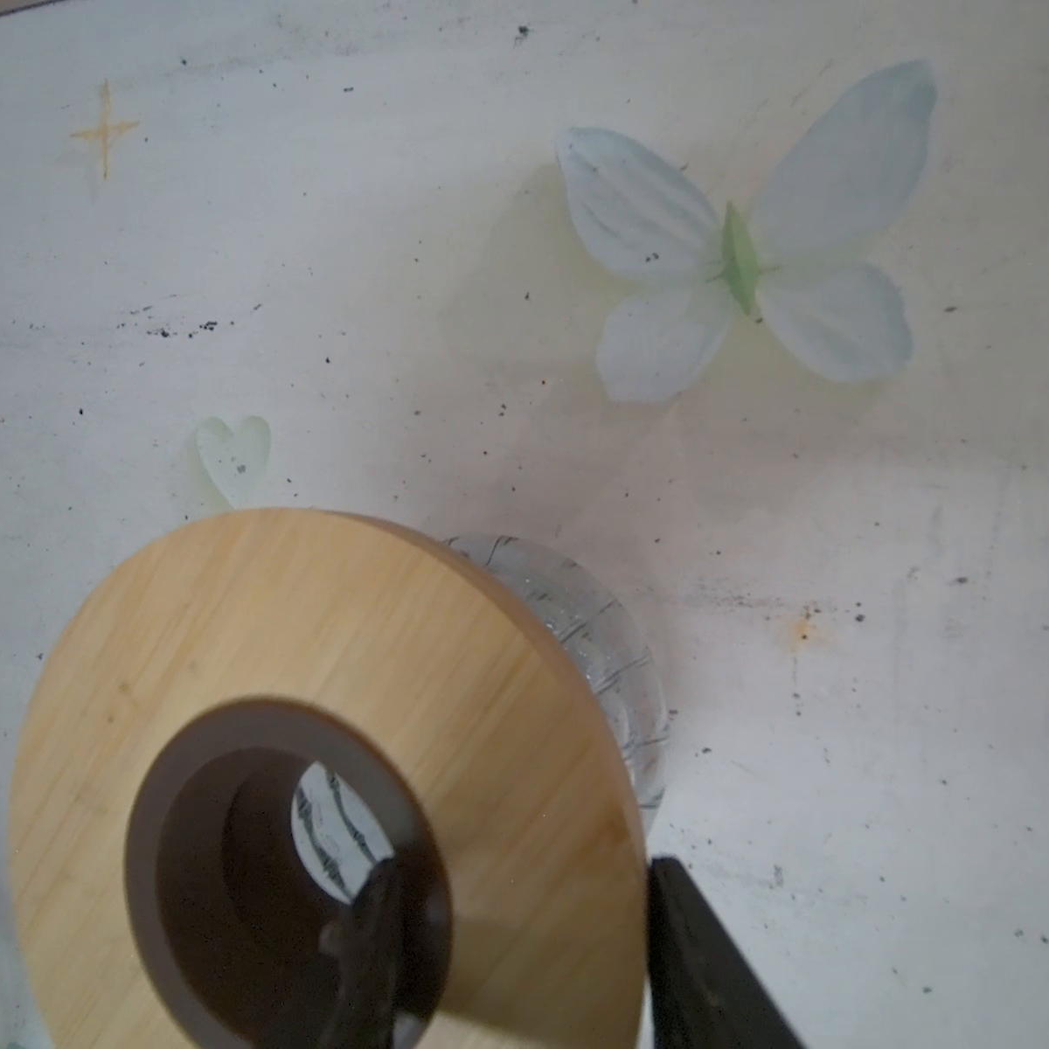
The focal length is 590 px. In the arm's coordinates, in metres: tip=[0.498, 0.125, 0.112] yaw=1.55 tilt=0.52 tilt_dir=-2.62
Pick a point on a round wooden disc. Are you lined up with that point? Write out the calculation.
Round wooden disc: at (313, 624)
Where the gripper would land: (521, 891)
Offset right in the picture ~ -0.031 m
Offset up in the picture ~ 0.040 m
Picture right, in the arm's axes = (cos(yaw), sin(yaw)) = (cos(1.55), sin(1.55)) = (0.021, 1.000)
Picture up, in the arm's axes = (-sin(yaw), cos(yaw)) = (-1.000, 0.021)
Move = offset right * picture right + offset up * picture up = -0.031 * (0.021, 1.000) + 0.040 * (-1.000, 0.021) = (-0.041, -0.030) m
Goal = tip + move = (0.498, 0.125) + (-0.041, -0.030) = (0.457, 0.095) m
Length of the move = sqrt((-0.041)**2 + (-0.030)**2) = 0.051 m
Lined up (within 0.02 m)? 0.051 >= 0.02, so no
